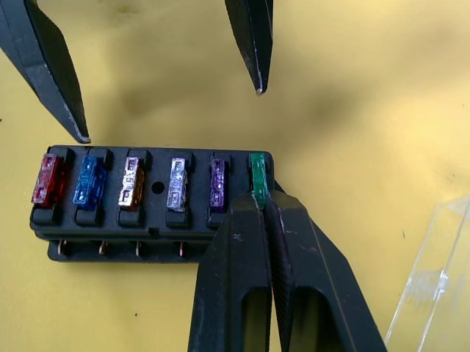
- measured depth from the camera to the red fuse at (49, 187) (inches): 4.2
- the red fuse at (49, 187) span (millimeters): 20
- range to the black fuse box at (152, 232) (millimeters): 108
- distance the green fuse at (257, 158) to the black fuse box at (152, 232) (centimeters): 4.9
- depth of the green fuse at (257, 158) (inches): 4.4
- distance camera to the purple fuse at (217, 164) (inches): 4.5
